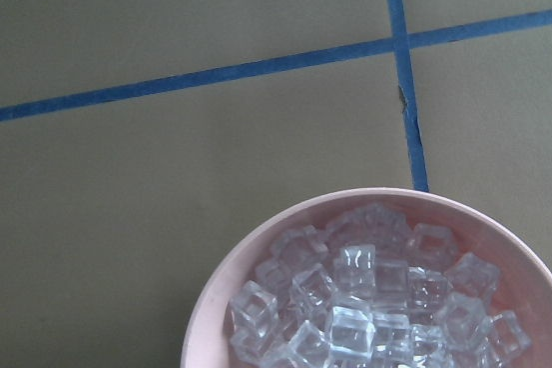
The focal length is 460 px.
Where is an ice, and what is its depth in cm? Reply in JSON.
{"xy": [473, 277], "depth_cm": 27.0}
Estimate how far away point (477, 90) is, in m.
0.315
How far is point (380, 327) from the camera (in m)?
0.263
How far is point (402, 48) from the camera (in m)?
0.318
